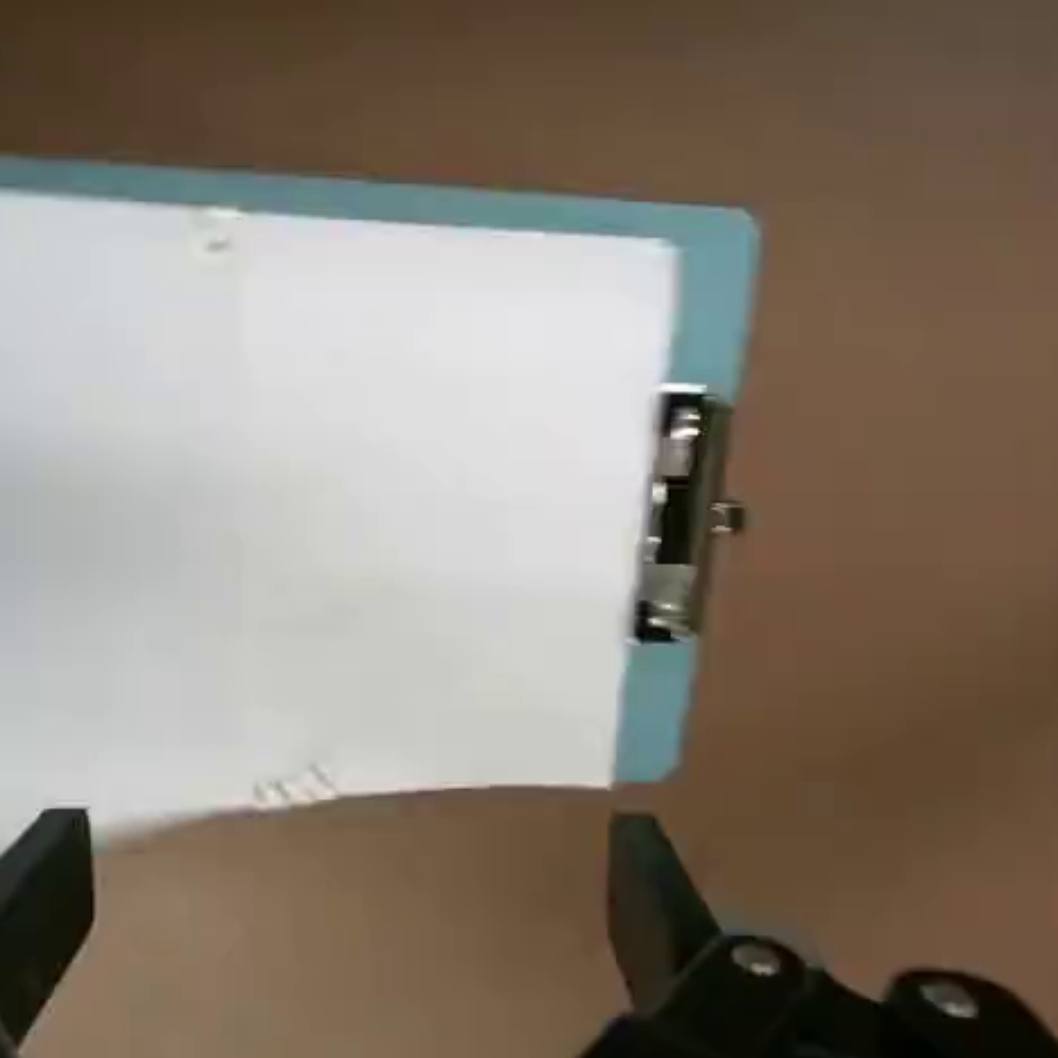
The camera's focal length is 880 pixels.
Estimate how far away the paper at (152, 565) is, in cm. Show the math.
True size ≈ 22.9 cm
Edge pixels: (135, 829), (176, 210)
Size in pixels = √((176 − 135)² + (829 − 210)²) = 620 px
Depth = focal length × true size ÷ size in pixels = 880 × 22.9 ÷ 620 = 32.5 cm
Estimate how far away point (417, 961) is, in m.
0.37
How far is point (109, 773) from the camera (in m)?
0.33
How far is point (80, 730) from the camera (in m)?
0.33
